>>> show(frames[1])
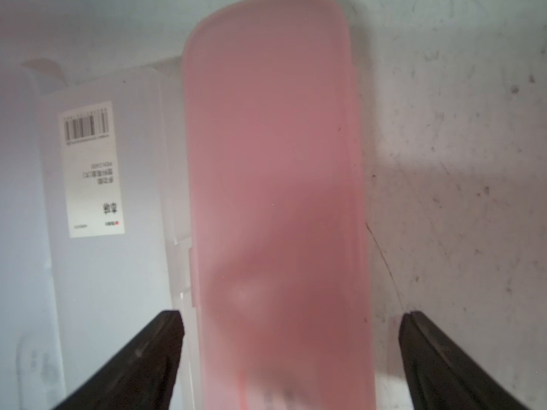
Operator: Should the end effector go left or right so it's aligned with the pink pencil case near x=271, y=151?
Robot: Left
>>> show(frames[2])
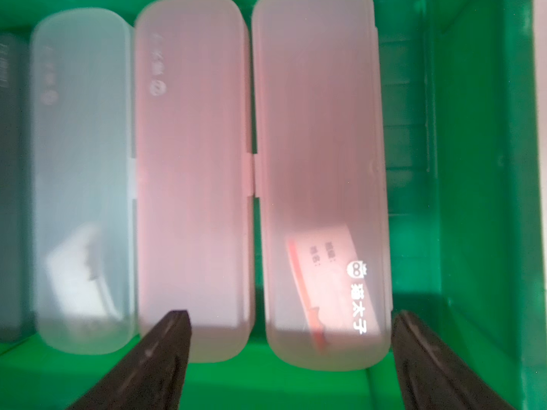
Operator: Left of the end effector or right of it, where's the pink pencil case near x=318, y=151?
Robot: Right
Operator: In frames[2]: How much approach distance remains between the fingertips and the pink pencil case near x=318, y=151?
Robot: 3.0 in
